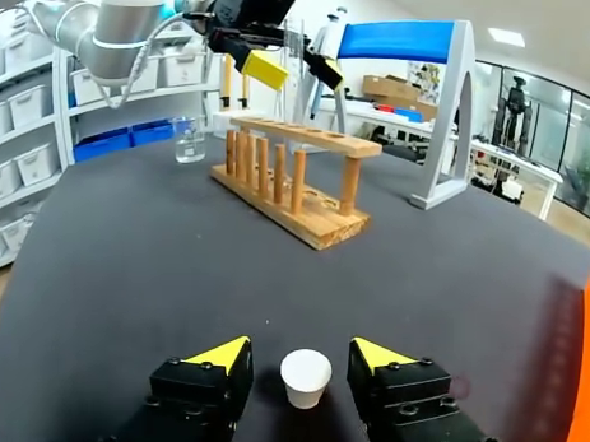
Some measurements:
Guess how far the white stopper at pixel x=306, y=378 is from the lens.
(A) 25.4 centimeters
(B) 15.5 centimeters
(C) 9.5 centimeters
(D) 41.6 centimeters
C
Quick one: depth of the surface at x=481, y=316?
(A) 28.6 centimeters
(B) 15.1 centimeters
B
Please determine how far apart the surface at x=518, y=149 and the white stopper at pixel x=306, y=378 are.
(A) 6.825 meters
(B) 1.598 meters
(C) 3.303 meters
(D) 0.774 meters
C
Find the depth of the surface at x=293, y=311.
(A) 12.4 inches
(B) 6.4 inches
B
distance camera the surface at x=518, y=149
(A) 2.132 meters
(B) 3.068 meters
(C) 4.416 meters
A
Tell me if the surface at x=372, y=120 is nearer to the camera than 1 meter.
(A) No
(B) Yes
A
